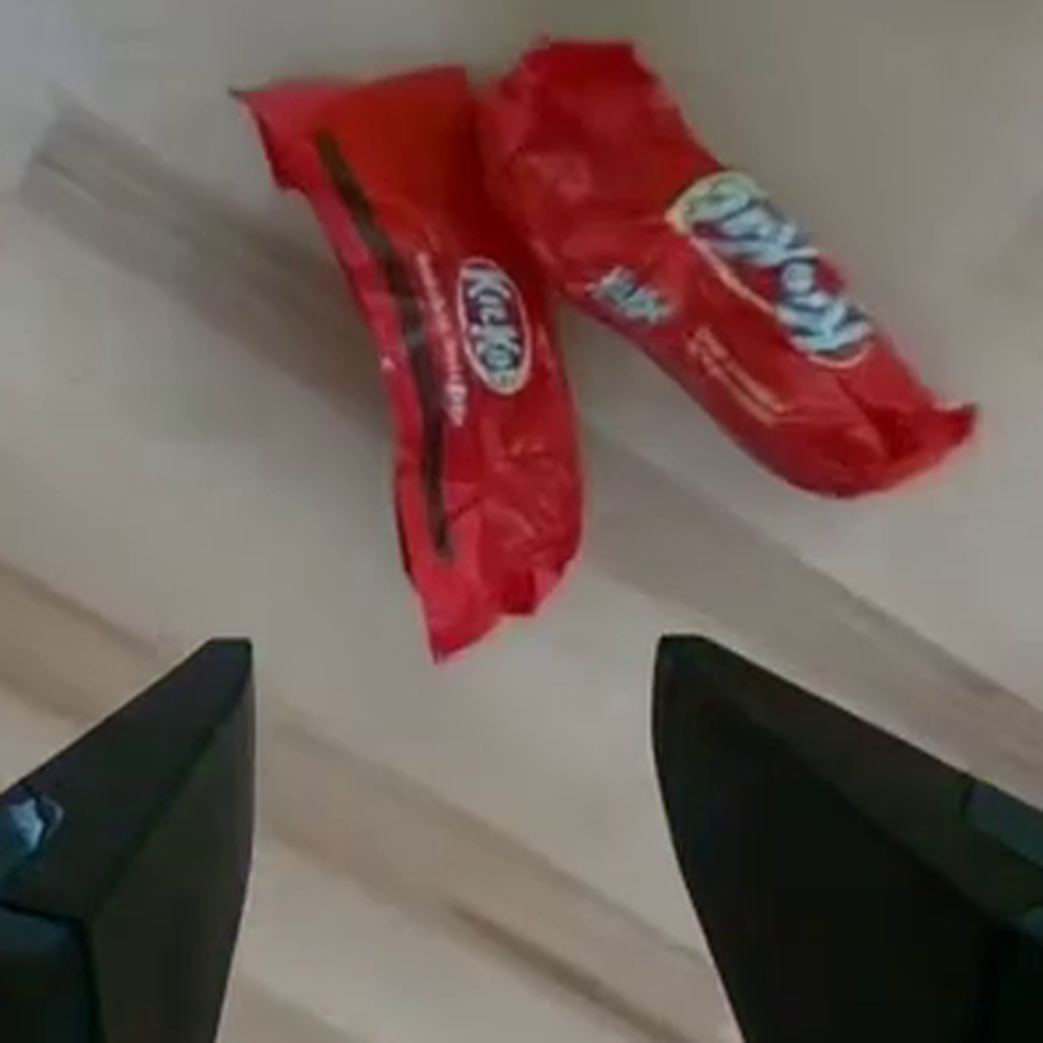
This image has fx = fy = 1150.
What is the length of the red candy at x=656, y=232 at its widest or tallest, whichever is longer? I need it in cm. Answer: 7.5 centimeters.
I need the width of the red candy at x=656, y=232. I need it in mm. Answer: 25 millimeters.
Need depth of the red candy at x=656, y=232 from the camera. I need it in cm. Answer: 14.9 centimeters.
